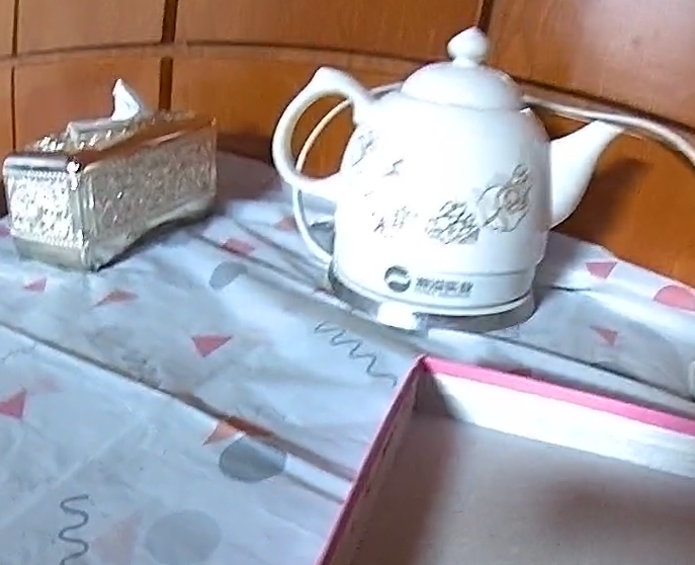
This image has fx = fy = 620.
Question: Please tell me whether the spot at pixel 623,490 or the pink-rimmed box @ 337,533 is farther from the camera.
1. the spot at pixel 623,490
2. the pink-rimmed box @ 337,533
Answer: 1

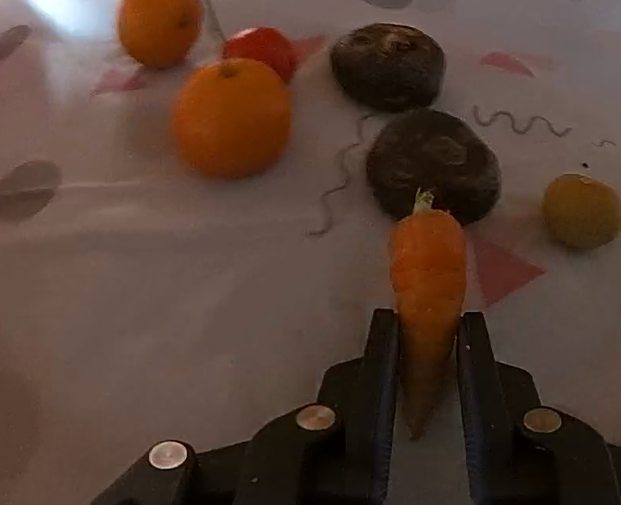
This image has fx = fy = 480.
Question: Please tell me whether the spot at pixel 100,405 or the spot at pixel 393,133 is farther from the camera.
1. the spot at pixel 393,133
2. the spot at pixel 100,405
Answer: 1

